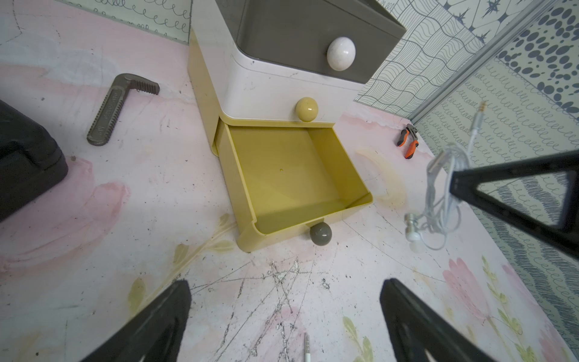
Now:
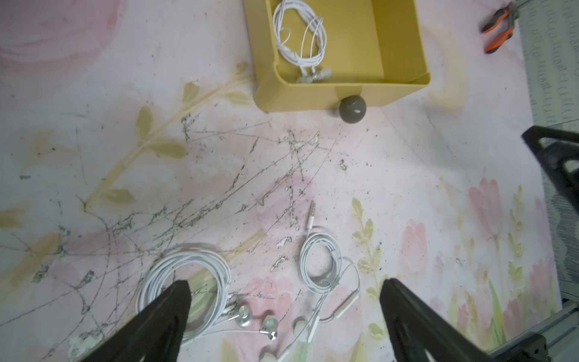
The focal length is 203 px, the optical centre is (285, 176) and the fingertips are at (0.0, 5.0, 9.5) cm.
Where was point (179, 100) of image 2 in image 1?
[171, 263]
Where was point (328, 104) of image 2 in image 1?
[300, 231]
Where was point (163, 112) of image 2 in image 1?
[155, 279]
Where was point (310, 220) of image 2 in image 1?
[307, 359]
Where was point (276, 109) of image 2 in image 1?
[257, 247]
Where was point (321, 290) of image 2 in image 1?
out of view
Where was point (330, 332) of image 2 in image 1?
out of view
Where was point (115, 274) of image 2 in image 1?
out of view
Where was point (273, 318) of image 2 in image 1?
out of view
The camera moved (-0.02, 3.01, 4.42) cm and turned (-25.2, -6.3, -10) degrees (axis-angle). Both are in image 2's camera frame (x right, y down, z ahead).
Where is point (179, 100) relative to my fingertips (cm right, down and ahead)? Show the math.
Match in image 1: (171, 263)
Lens distortion: small, but non-square pixels can throw off triangulation
Depth by eye ≈ 18.2 cm
Right of the camera ≈ -9.5 cm
Down from the camera ≈ -6.4 cm
From the fingertips = (right, down, depth) − fingertips = (-9.5, -6.4, 18.2) − (0.0, 5.0, 9.5) = (-9.5, -11.4, 8.7) cm
Between the fingers? no
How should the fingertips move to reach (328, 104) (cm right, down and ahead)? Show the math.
Match in image 1: (300, 231)
Lens distortion: small, but non-square pixels can throw off triangulation
Depth by eye ≈ 23.1 cm
Right of the camera ≈ 4.8 cm
Down from the camera ≈ -7.6 cm
From the fingertips = (right, down, depth) − fingertips = (4.8, -7.6, 23.1) − (0.0, 5.0, 9.5) = (4.8, -12.6, 13.6) cm
Between the fingers? no
